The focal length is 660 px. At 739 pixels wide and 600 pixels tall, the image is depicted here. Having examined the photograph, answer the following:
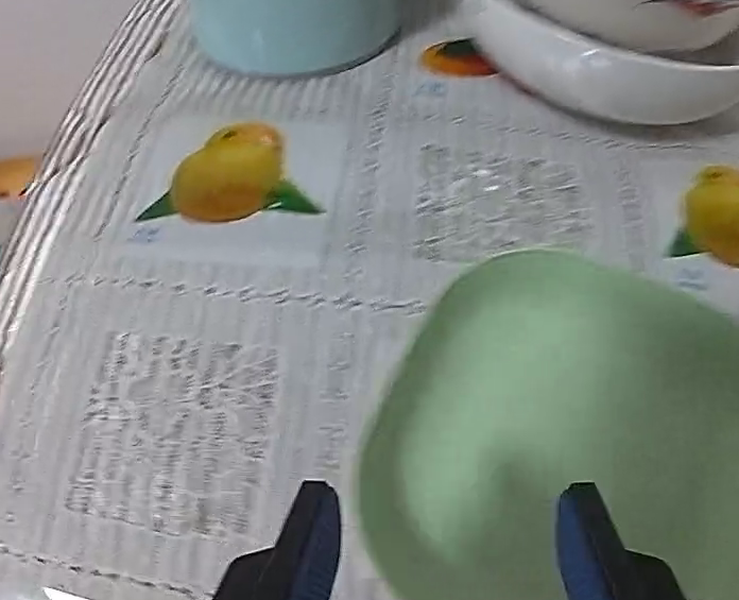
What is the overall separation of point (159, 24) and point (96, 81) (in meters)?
0.062

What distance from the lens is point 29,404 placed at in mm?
240

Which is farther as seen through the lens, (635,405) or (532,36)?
(532,36)

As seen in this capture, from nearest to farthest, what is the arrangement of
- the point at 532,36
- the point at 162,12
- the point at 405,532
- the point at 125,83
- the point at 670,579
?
1. the point at 670,579
2. the point at 405,532
3. the point at 532,36
4. the point at 125,83
5. the point at 162,12

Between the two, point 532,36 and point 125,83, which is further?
point 125,83

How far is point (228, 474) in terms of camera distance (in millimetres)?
224

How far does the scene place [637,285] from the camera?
0.223 m

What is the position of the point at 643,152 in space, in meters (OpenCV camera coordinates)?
(0.141, -0.079, 0.313)

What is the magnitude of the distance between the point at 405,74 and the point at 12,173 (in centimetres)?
42.5

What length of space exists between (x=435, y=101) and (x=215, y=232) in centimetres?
13.6

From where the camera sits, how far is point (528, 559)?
191 millimetres

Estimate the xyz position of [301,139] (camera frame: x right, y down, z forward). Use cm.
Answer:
(-3.5, -7.9, 31.7)

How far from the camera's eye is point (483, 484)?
0.206m

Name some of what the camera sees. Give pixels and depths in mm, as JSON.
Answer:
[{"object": "green plate", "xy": [587, 447], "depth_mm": 213}]

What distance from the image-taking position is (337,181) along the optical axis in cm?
30.0

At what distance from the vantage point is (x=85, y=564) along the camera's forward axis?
205 mm

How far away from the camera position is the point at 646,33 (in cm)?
26.8

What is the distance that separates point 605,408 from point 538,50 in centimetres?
16.4
